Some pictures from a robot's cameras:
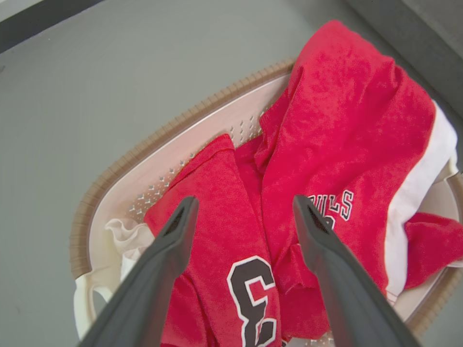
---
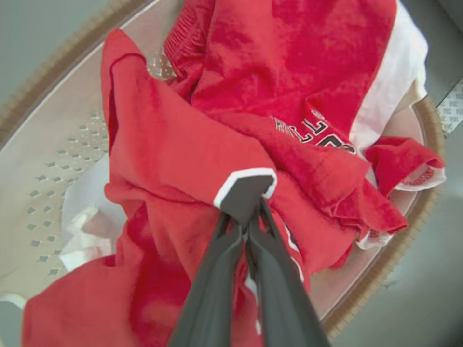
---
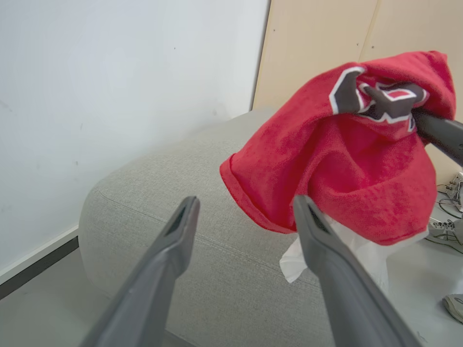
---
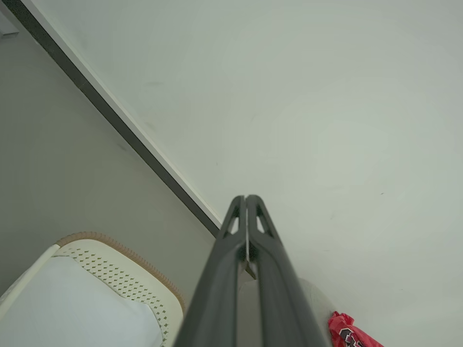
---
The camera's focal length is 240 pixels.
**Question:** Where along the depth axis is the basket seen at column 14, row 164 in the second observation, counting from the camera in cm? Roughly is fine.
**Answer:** 16

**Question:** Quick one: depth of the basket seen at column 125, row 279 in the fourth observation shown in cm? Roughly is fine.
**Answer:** 46

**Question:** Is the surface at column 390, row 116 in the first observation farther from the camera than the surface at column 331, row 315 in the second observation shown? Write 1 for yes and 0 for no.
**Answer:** 1

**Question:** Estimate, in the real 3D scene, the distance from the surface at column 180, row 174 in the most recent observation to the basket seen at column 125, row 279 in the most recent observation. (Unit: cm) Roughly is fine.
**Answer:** 38

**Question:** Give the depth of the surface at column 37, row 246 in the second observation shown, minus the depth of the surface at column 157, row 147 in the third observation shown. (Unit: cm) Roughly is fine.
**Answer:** -72

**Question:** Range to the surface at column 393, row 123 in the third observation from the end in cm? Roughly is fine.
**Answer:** 17

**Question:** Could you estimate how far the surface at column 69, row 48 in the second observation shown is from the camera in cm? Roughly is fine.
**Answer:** 15

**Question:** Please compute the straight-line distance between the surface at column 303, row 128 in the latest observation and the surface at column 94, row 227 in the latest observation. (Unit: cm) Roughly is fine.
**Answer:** 57

